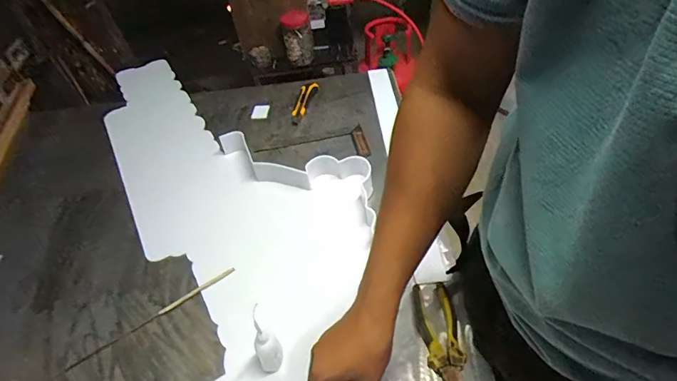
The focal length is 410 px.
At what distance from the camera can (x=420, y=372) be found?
1.926ft

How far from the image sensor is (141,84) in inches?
46.04

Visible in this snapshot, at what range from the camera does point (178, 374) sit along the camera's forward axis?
0.61 metres

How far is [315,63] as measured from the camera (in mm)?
1679

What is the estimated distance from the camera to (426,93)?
373 mm

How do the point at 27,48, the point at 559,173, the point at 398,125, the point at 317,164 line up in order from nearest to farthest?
the point at 559,173 < the point at 398,125 < the point at 317,164 < the point at 27,48

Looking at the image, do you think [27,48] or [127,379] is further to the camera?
[27,48]

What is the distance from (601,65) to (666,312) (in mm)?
152

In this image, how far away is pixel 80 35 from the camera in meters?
1.59

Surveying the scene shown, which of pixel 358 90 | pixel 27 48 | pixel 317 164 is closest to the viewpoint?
pixel 317 164

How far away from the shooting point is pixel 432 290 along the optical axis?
66.0 centimetres

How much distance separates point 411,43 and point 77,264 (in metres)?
1.66

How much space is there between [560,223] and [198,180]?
745 mm

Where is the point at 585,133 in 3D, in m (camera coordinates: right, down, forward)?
(0.148, -0.034, 0.248)

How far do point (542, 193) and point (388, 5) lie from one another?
1806mm

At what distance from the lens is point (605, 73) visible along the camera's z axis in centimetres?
22.6

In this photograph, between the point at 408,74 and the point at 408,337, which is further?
the point at 408,74

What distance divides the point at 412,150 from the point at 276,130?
2.142 ft

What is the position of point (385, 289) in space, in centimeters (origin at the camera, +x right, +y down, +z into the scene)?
(4.9, 10.3, 43.1)

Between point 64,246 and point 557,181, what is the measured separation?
860 millimetres

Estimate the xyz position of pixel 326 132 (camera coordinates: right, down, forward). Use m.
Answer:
(-0.028, -0.137, 0.978)

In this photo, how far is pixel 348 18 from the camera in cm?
181.9

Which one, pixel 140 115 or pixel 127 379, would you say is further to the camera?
pixel 140 115
